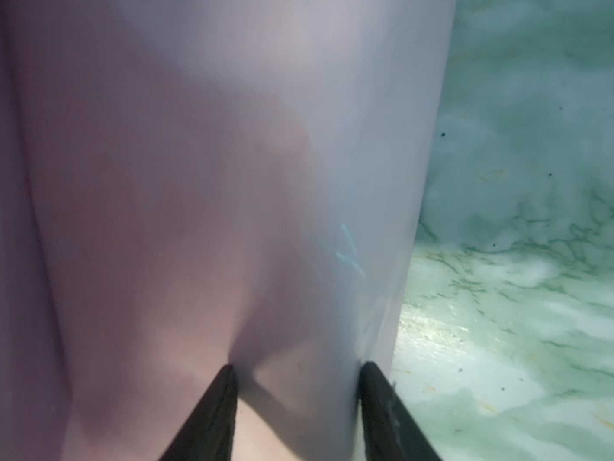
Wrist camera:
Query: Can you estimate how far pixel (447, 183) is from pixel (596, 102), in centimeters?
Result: approx. 5.3cm
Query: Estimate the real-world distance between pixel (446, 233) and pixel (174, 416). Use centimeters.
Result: approx. 13.0cm
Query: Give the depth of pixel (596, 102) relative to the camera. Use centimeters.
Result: approx. 10.2cm
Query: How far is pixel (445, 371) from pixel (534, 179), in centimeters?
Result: approx. 9.1cm
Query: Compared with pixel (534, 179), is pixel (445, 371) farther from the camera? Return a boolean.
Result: true
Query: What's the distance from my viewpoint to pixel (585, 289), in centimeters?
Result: approx. 11.8cm
